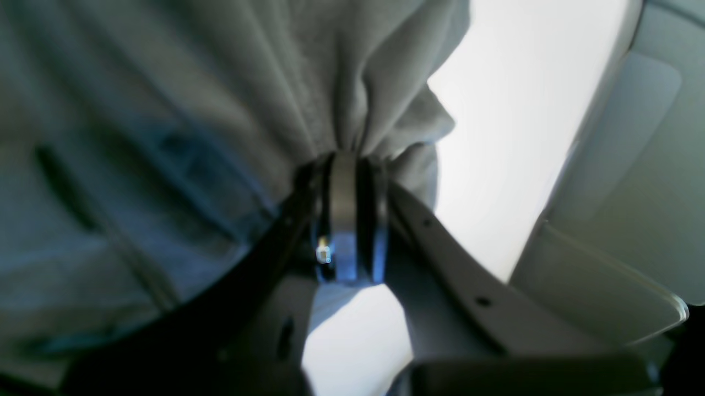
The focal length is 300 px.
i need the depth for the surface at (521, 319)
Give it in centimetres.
About 5.5 centimeters.
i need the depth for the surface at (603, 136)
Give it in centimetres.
About 63.9 centimeters.
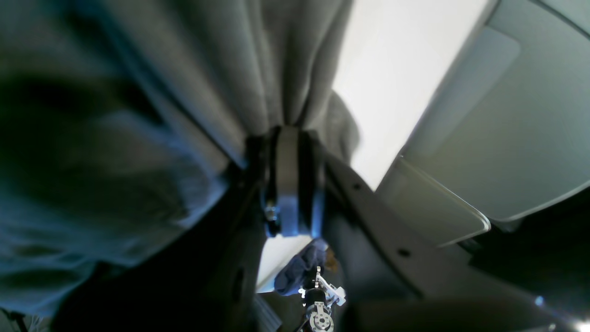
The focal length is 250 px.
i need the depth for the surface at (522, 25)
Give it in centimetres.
About 54.2 centimeters.
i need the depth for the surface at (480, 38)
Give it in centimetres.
About 60.3 centimeters.
